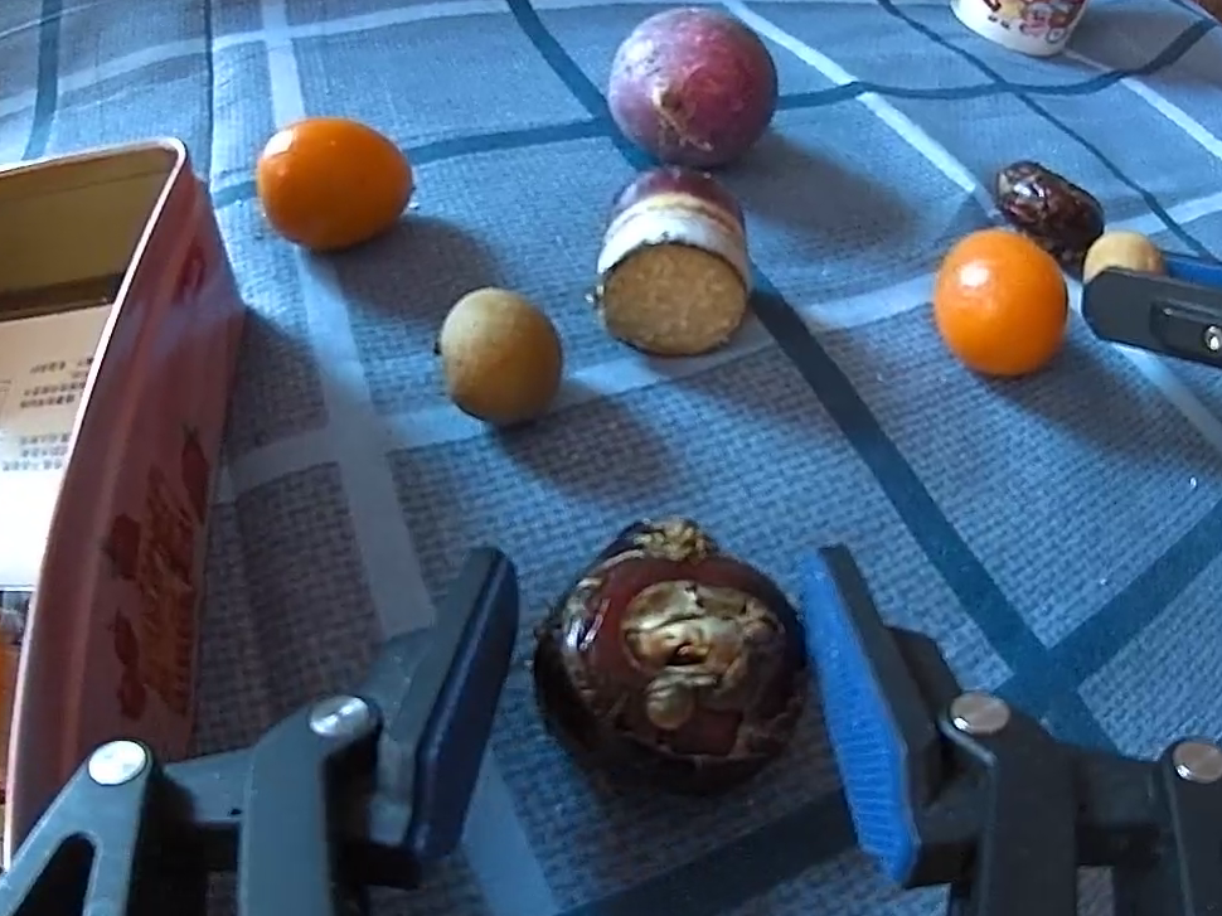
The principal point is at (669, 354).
Assuming the axes x right, y down, z forward, what is the location of the longan in cm relative to the camera?
Answer:
(-2.9, -0.4, 15.0)
